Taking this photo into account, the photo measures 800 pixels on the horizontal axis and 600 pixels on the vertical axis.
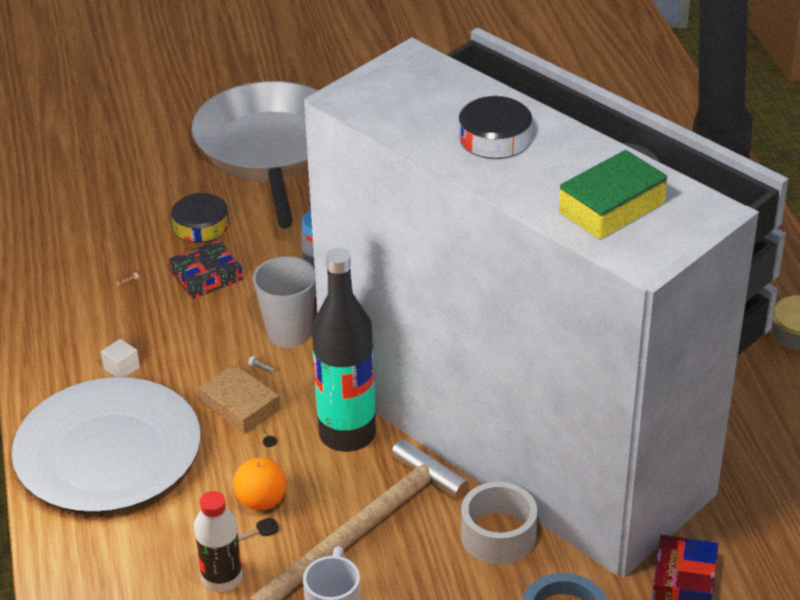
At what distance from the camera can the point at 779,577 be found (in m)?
2.112

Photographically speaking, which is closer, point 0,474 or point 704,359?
point 704,359

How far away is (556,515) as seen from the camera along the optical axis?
2148 millimetres

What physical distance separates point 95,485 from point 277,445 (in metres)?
0.241

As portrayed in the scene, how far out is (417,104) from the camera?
2092mm

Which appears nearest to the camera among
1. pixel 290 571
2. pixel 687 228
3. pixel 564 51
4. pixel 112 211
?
pixel 687 228

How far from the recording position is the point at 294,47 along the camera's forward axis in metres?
3.029

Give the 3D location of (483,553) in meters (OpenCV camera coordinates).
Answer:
(0.102, 0.309, 2.129)

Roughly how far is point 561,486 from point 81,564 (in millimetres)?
595

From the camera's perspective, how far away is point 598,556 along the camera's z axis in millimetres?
2127

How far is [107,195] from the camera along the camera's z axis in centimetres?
271.5

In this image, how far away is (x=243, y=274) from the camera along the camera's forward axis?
2.564 meters

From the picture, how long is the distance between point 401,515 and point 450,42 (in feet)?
3.623

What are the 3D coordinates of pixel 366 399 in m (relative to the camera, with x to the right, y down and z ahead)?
(-0.043, 0.128, 2.240)

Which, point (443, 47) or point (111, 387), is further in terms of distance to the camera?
point (443, 47)

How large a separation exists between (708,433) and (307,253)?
0.644 metres

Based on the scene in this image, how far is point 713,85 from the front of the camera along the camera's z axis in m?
2.517

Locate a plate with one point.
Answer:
(106, 443)
